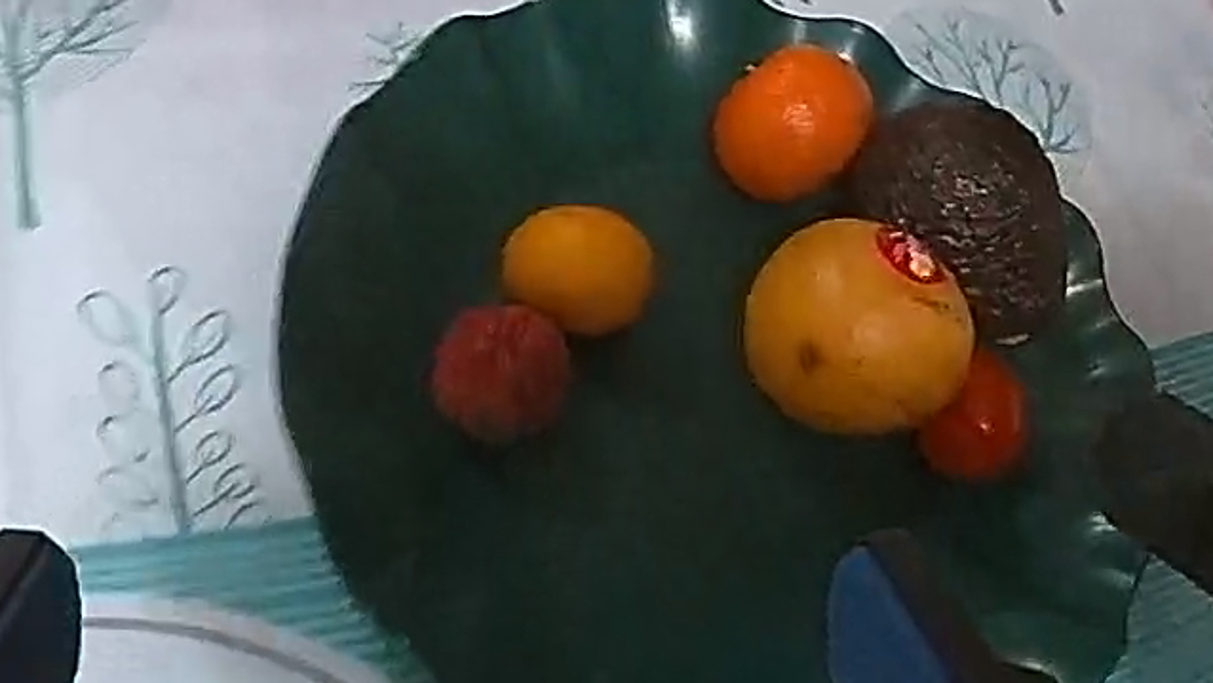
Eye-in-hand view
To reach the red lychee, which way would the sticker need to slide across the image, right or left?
left

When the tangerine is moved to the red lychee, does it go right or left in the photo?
left

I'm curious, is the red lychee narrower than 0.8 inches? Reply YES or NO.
NO

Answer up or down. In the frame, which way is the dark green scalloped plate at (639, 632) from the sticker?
down

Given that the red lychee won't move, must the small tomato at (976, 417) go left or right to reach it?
left

